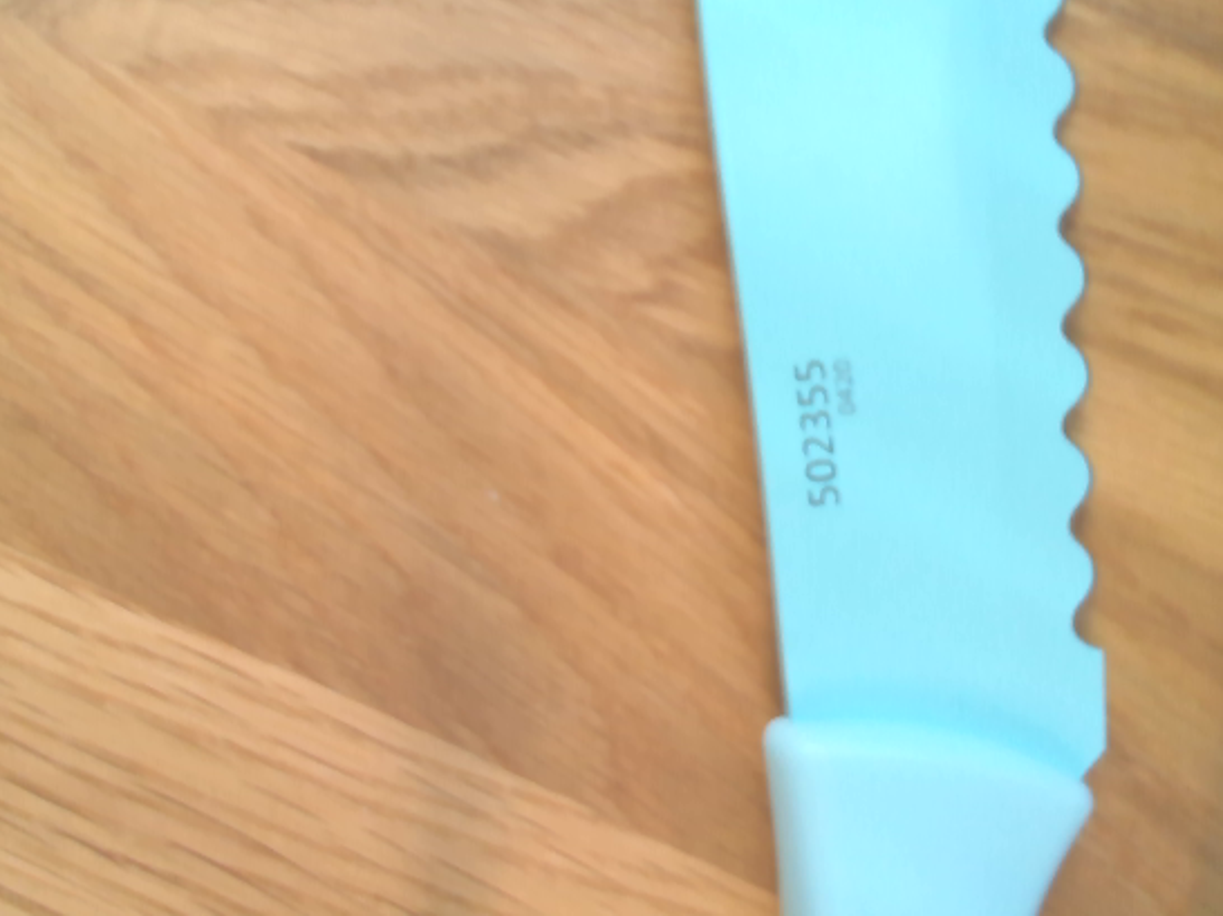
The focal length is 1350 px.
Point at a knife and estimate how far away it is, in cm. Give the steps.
Pixel: (912, 290)
Opposite edges: (752, 388), (1080, 358)
Apparent span = √((1080 − 752)² + (388 − 358)²) = 329 px
True span ≈ 3.4 cm
Depth = focal length × true span ÷ apparent span = 1350 × 3.4 ÷ 329 = 14.0 cm
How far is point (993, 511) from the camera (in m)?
0.139
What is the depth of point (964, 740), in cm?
13.6
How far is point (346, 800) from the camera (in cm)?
14.3
